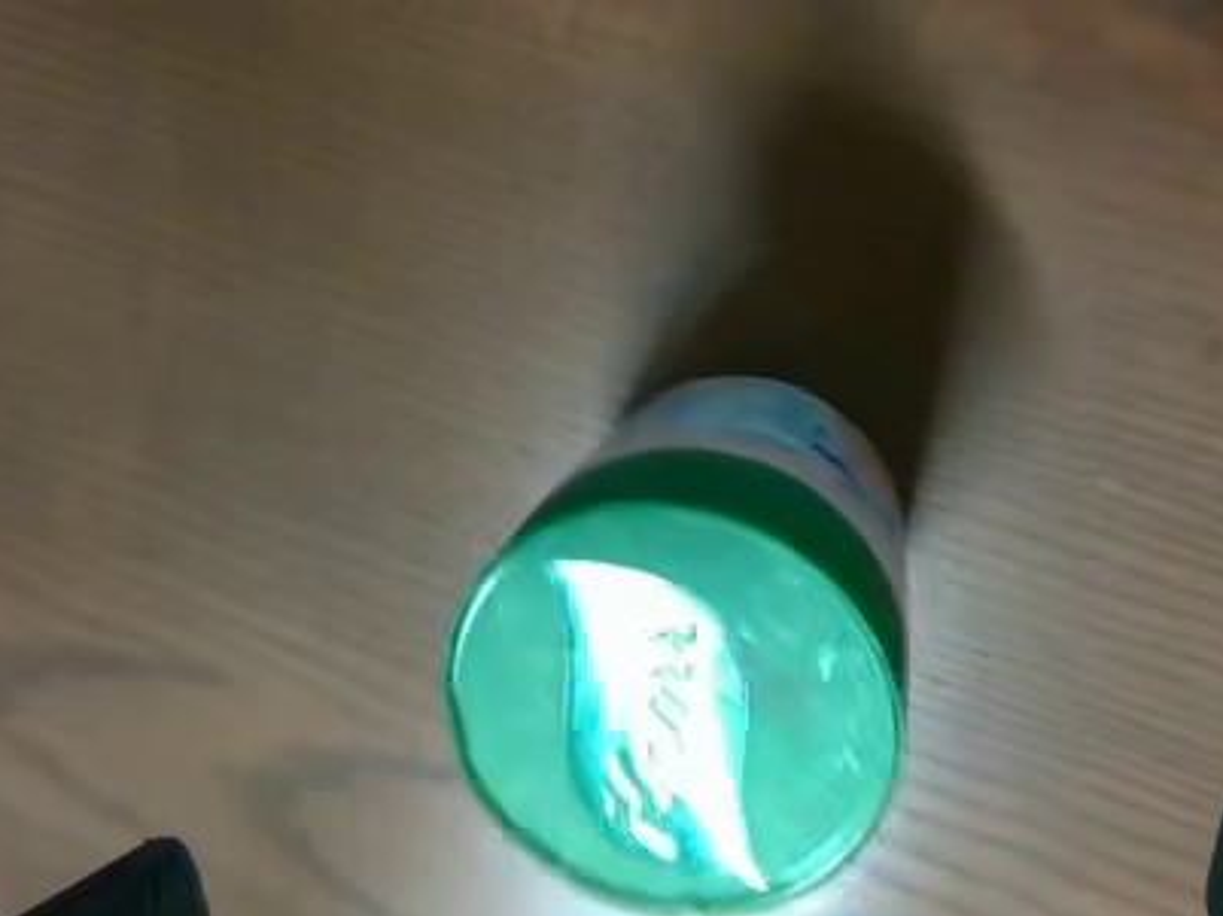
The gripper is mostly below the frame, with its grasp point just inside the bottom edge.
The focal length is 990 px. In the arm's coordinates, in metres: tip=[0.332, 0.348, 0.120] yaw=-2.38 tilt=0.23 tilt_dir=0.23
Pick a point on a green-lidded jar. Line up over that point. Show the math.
Green-lidded jar: at (673, 725)
Spot straight below the gripper: (748, 714)
Offset right in the image ≈ -0.010 m
Offset up in the image ≈ -0.002 m
Image right, in the arm's axes = (cos(yaw), sin(yaw)) = (cos(-2.38), sin(-2.38)) = (-0.724, -0.690)
Image up, in the arm's axes = (-sin(yaw), cos(yaw)) = (0.690, -0.724)
Move = offset right · image right + offset up · image up = -0.010 · (-0.724, -0.690) + (-0.002) · (0.690, -0.724) = (0.006, 0.008) m
Target = tip + move = (0.332, 0.348) + (0.006, 0.008) = (0.338, 0.356) m
Length of the move = √(0.006² + 0.008²) = 0.010 m
Already lined up (within 0.02 m)? 0.010 < 0.02, so yes
